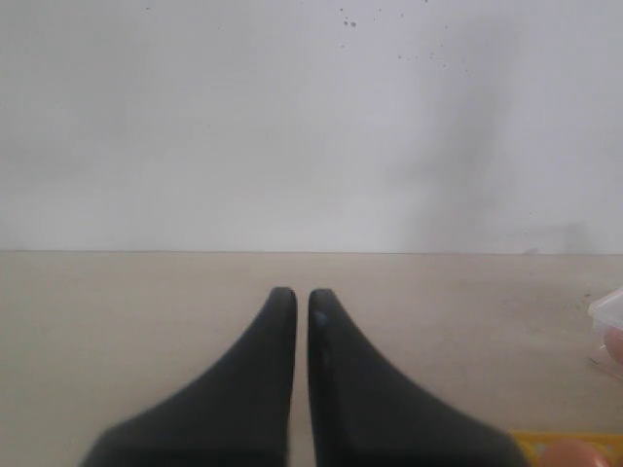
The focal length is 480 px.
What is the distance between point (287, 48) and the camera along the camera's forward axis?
0.599 metres

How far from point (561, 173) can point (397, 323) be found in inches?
13.50

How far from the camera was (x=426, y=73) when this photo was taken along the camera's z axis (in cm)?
61.7

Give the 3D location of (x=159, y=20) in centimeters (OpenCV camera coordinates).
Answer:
(-18.2, -23.1, 58.4)

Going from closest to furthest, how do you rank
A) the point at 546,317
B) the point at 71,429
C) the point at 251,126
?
the point at 71,429, the point at 546,317, the point at 251,126

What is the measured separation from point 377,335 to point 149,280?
310 millimetres

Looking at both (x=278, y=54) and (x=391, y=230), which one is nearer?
(x=278, y=54)

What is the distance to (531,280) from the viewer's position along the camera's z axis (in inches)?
25.58

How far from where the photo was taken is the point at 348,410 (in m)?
0.065

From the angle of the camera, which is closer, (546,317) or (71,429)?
(71,429)

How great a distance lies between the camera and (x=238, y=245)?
722mm

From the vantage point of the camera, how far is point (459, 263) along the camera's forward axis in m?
0.697

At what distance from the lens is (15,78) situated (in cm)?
62.0

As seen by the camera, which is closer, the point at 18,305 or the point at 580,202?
the point at 18,305

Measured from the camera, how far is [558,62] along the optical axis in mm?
613

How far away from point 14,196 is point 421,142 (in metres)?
0.578

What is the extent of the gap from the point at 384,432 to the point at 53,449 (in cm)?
39.8

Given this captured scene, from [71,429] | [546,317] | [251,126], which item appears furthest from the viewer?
[251,126]

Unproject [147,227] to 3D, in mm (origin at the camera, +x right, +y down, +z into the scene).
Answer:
(-239, 22, 708)

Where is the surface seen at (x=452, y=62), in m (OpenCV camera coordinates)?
(0.181, -0.189, 0.611)

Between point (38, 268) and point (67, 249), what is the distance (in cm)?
6.4

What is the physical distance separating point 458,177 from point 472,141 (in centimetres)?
5.4

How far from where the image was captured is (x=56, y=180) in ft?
2.221
